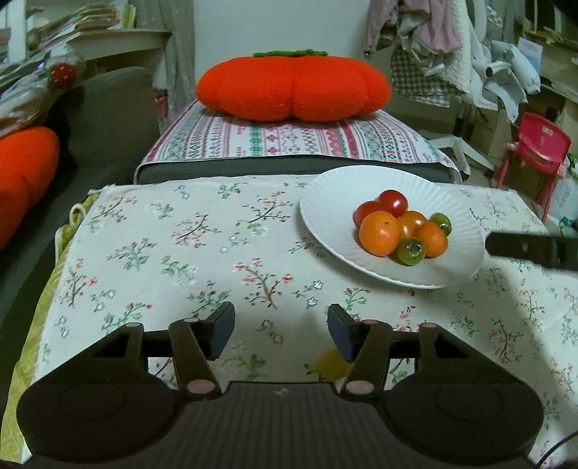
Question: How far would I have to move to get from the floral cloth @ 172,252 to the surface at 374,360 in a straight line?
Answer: It comes to 248mm.

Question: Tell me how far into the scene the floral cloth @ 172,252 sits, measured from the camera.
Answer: About 273mm.

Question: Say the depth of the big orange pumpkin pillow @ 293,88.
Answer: 351mm from the camera.

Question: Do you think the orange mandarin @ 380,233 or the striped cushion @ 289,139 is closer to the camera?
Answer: The orange mandarin.

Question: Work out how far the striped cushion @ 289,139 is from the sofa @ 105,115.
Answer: About 330mm.

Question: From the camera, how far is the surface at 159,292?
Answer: Somewhere near 235mm.

